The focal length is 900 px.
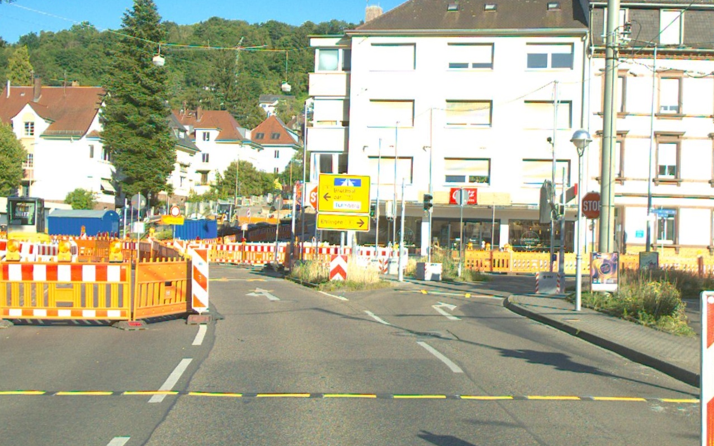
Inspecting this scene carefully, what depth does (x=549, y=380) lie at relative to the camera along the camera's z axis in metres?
9.88

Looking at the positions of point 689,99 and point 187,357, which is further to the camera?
point 689,99

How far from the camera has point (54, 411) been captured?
26.1ft

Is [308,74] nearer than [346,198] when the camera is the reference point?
No

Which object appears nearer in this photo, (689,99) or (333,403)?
(333,403)

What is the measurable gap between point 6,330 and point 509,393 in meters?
9.05

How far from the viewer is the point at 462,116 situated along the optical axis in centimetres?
4906

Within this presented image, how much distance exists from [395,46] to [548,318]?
112ft

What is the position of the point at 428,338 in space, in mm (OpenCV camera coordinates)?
(1127, 1748, 14251)

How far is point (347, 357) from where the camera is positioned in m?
11.6

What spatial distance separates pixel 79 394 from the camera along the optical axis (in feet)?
28.9

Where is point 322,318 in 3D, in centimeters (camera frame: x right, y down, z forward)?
(-65, 177, 1741)

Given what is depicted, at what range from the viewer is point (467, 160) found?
1926 inches

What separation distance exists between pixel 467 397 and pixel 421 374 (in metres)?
1.52

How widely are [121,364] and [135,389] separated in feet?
6.26

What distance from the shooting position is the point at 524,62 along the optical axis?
4843 centimetres

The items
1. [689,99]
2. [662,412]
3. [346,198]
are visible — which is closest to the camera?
[662,412]

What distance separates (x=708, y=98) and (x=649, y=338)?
37155 millimetres

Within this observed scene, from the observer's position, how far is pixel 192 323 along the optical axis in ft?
52.3

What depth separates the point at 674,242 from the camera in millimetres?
47455

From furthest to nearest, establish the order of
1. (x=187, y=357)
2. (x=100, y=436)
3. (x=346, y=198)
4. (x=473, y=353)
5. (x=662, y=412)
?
(x=346, y=198) → (x=473, y=353) → (x=187, y=357) → (x=662, y=412) → (x=100, y=436)

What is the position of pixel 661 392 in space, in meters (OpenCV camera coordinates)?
(3.19, 1.69, 9.38)

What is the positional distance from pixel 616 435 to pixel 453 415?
1.47 metres
